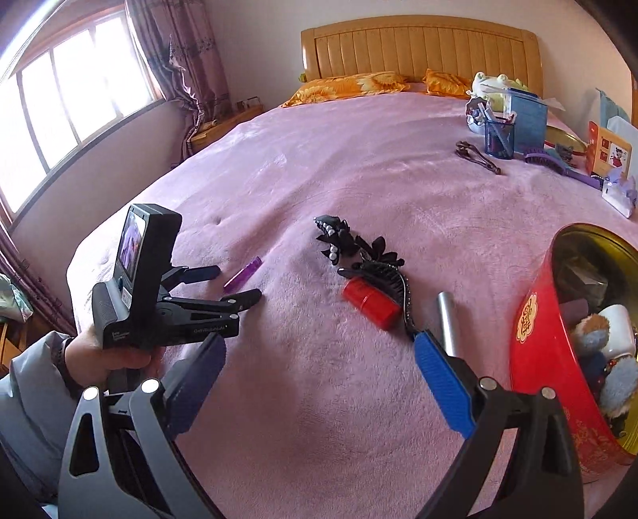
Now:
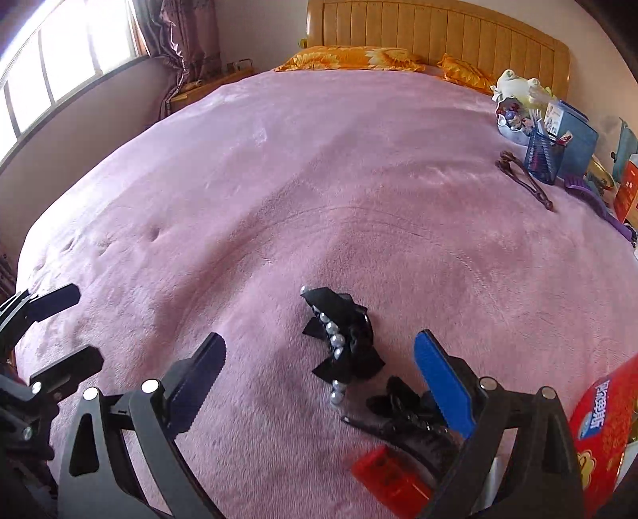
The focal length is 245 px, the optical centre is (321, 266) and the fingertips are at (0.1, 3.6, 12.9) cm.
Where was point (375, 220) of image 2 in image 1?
[355, 192]
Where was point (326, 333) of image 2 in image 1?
[325, 230]
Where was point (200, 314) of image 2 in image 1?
[258, 249]
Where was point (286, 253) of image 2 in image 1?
[306, 215]
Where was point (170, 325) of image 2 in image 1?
[239, 257]
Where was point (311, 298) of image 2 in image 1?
[317, 219]
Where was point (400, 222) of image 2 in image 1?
[371, 192]
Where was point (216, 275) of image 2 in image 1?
[266, 230]
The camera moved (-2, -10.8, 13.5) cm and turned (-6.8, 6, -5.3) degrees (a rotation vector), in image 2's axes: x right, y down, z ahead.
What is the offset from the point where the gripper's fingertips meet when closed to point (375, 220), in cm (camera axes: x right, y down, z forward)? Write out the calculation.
In image 1: (355, 192)
Lens distortion: small
Without the rotation = (355, 192) rotated by (6.8, -6, 5.3) degrees = (338, 162)
Parallax in y = 162 - 220 = -58 px
Pixels from centre = 162 - 266 = -104 px
Depth = (focal length * move down - pixels from centre * move ahead) / parallax = (245 * (-10.8) - (-104) * 13.5) / (-58) = (-2646 - (-1404)) / (-58) = -1242 / (-58) = 21.4 cm
Right of the camera = (x - centre x) * depth / focal length = (375 - 321) * 21.4 / 245 = 4.7 cm
Down from the camera = (y - centre y) * depth / focal length = (220 - 266) * 21.4 / 245 = -4.0 cm
Offset = (right, down, depth) - fingertips = (4.7, -4.0, 21.4) - (0.1, 3.6, 12.9) = (4.6, -7.6, 8.5) cm
Would the fingertips close on that exact spot? no
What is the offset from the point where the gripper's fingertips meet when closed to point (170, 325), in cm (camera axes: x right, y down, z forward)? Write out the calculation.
In image 1: (239, 257)
Lens distortion: too large to triangulate
Depth: about 16.2 cm
Right of the camera: about -12.0 cm
Down from the camera: about 4.7 cm
Offset = (right, down, depth) - fingertips = (-12.0, 4.7, 16.2) - (0.1, 3.6, 12.9) = (-12.1, 1.1, 3.3) cm
Would the fingertips close on that exact spot? no
